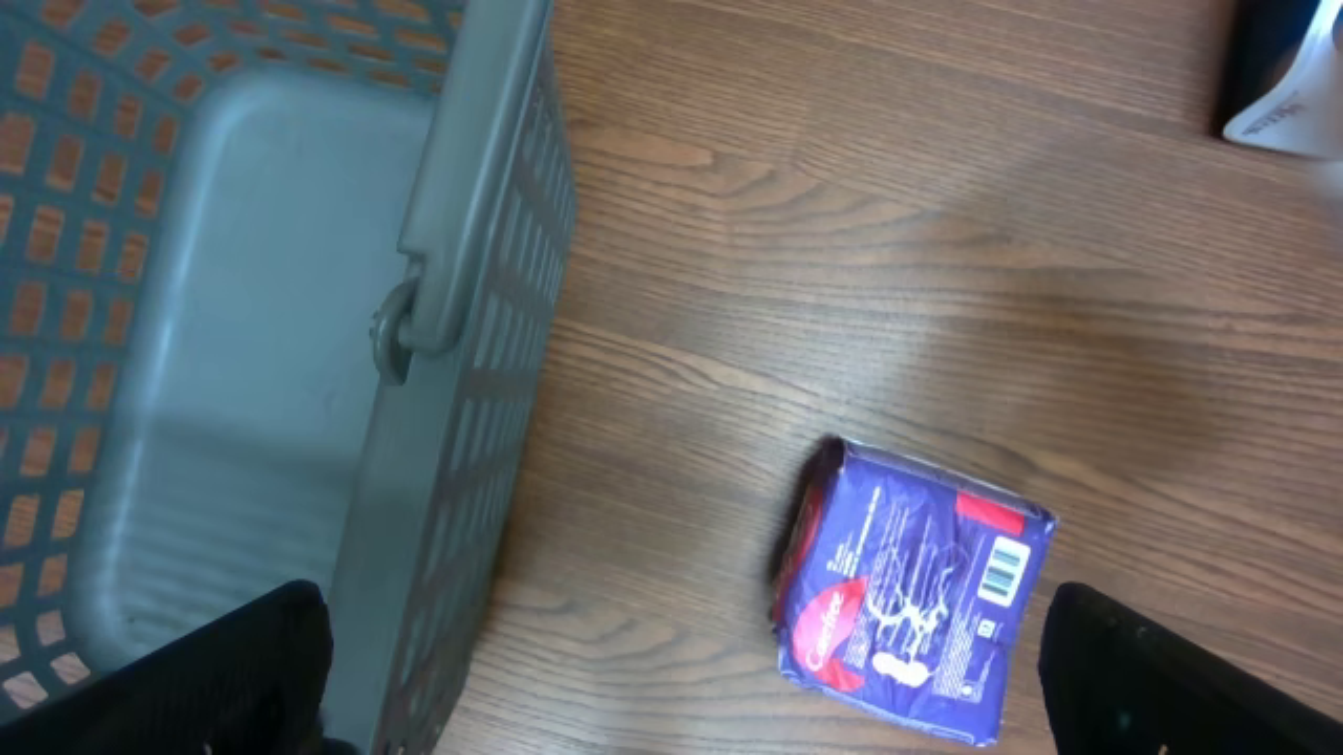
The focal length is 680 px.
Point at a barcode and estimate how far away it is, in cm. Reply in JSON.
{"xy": [1010, 556], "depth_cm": 34.7}
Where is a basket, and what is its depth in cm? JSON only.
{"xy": [254, 143], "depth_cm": 41.7}
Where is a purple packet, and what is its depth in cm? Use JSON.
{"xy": [920, 544], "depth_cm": 34.7}
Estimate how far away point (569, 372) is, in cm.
41.5
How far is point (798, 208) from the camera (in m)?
0.414
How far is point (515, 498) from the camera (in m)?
0.413
